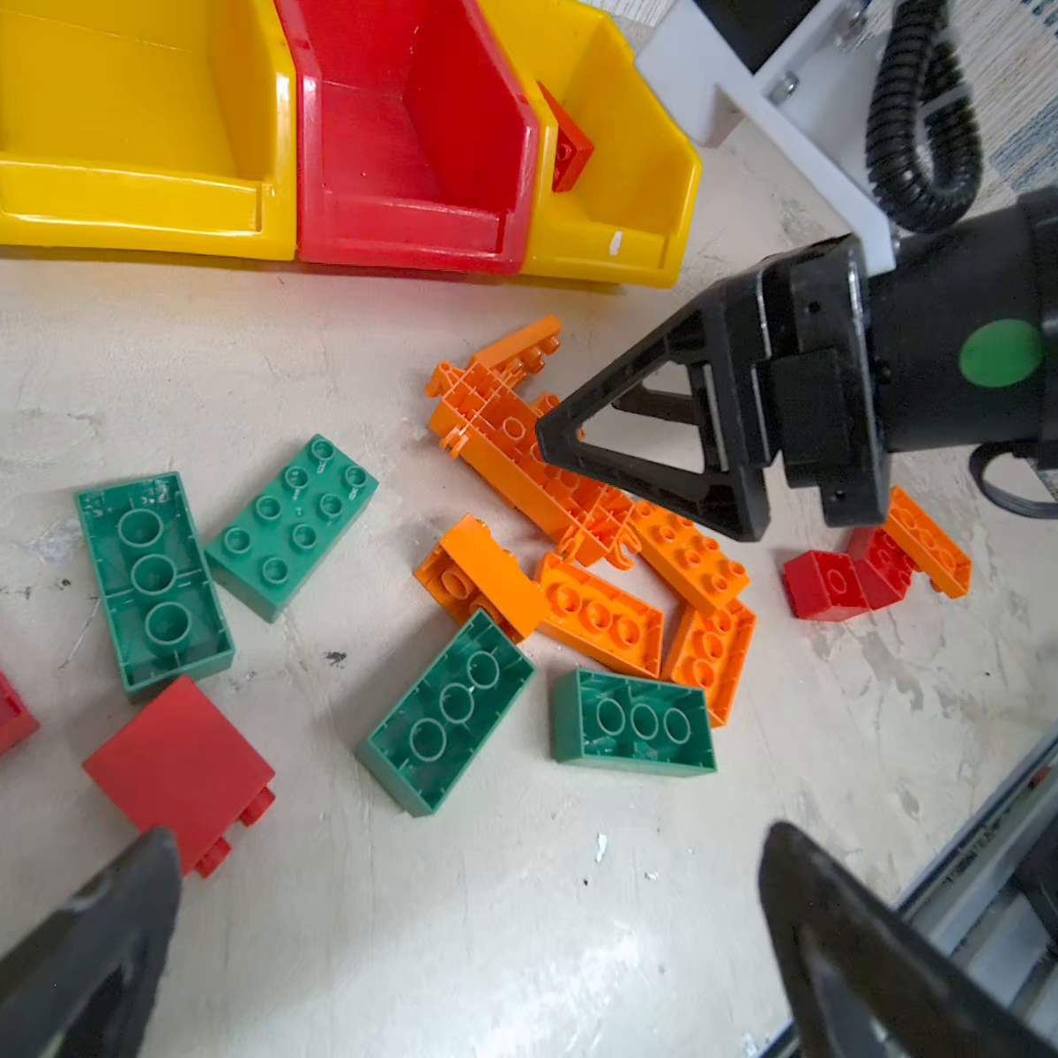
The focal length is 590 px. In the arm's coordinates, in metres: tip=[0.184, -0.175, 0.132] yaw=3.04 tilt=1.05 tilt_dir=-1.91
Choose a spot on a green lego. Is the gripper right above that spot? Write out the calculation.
Green lego: pixel (269, 548)
Spot straight below the gripper: (316, 873)
Offset right in the picture ≈ -0.033 m
Offset up in the picture ≈ 0.093 m
Picture right, in the arm's axes = (cos(yaw), sin(yaw)) = (cos(3.04), sin(3.04)) = (-0.995, 0.101)
Picture up, in the arm's axes = (-sin(yaw), cos(yaw)) = (-0.101, -0.995)
Move = offset right * picture right + offset up * picture up = -0.033 * (-0.995, 0.101) + 0.093 * (-0.101, -0.995) = (0.023, -0.096) m
New position = tip + move = (0.184, -0.175) + (0.023, -0.096) = (0.207, -0.271) m
Length of the move = sqrt(0.023^2 + (-0.096)^2) = 0.099 m
Lined up (within 0.02 m)? 0.099 >= 0.02, so no
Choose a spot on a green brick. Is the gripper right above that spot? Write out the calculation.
Green brick: pixel (416, 751)
Spot straight below the gripper: (316, 873)
Offset right in the picture ≈ 0.024 m
Offset up in the picture ≈ 0.033 m
Picture right, in the arm's axes = (cos(yaw), sin(yaw)) = (cos(3.04), sin(3.04)) = (-0.995, 0.101)
Picture up, in the arm's axes = (-sin(yaw), cos(yaw)) = (-0.101, -0.995)
Move = offset right * picture right + offset up * picture up = 0.024 * (-0.995, 0.101) + 0.033 * (-0.101, -0.995) = (-0.027, -0.030) m
New position = tip + move = (0.184, -0.175) + (-0.027, -0.030) = (0.157, -0.205) m
Length of the move = sqrt((-0.027)^2 + (-0.030)^2) = 0.040 m
Lined up (within 0.02 m)? 0.040 >= 0.02, so no
